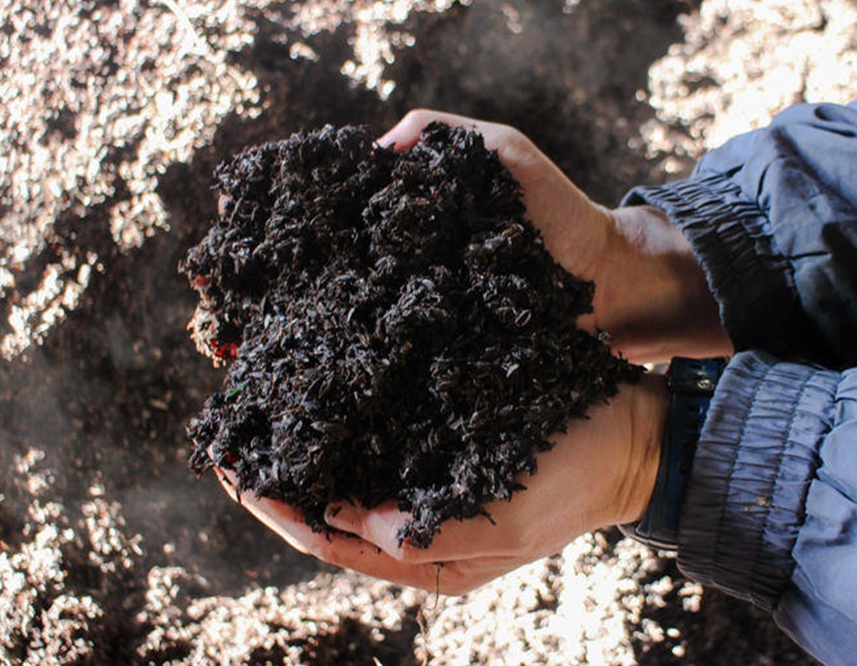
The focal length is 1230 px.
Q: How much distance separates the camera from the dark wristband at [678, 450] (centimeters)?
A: about 48.3 cm
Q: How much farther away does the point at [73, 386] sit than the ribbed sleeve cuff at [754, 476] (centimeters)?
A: about 15.2 cm
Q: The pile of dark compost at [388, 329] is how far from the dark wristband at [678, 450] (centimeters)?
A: about 12.7 cm
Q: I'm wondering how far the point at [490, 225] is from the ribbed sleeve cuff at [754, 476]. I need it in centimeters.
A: about 13.8 cm
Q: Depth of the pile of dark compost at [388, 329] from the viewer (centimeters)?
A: about 44.8 cm
